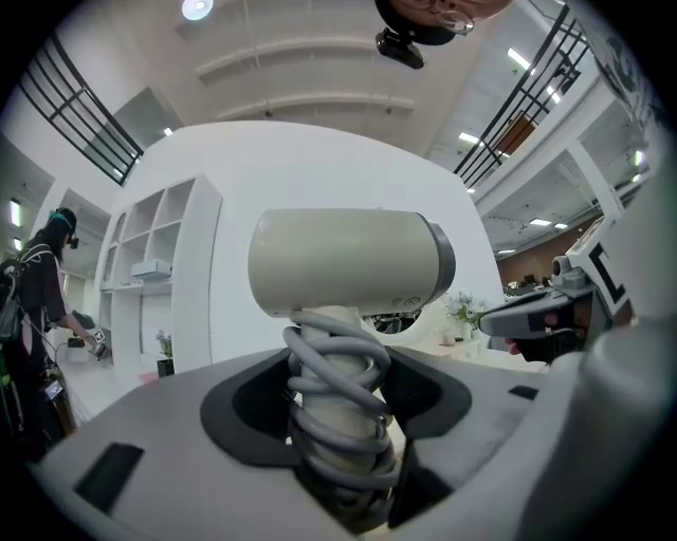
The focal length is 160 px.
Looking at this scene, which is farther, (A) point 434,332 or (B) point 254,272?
(A) point 434,332

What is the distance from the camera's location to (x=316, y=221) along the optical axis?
7.7cm

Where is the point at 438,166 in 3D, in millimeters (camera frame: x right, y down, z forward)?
(891, -929, 1130)

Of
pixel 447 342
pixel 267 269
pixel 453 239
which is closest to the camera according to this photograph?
pixel 267 269

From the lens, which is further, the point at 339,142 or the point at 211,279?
the point at 339,142

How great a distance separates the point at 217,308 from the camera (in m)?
0.737

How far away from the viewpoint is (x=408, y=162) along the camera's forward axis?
1.091 meters

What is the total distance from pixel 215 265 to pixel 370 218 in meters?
1.018

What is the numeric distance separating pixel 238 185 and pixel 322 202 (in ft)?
2.056

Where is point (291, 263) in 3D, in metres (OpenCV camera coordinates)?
(-0.021, -0.003, 0.071)

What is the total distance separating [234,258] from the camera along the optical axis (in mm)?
808

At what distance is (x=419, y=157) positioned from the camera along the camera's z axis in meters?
1.129

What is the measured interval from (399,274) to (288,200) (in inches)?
39.35

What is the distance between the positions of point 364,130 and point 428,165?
440.1 cm

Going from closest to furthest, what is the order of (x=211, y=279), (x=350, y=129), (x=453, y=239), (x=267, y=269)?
(x=267, y=269)
(x=211, y=279)
(x=453, y=239)
(x=350, y=129)

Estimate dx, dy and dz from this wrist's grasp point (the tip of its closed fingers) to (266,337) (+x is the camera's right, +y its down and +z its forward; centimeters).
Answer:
(-36.1, 27.7, 60.3)

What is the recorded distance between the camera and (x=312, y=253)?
71 millimetres

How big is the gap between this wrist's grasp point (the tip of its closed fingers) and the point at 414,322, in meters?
0.790

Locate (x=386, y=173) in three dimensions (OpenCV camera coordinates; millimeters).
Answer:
(350, -700, 1020)

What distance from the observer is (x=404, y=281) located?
75 millimetres

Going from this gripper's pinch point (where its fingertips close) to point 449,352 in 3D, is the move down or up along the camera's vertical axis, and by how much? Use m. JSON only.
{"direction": "down", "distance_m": 0.310}

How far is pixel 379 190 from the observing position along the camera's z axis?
96.7 centimetres

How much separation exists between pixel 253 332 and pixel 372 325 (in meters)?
0.592

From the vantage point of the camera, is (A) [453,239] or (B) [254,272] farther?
(A) [453,239]

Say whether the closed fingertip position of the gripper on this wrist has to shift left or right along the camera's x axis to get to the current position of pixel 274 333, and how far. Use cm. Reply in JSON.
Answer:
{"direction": "left", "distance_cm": 31.8}

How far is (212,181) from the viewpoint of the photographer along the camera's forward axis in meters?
0.943

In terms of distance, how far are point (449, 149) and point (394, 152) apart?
476.3cm
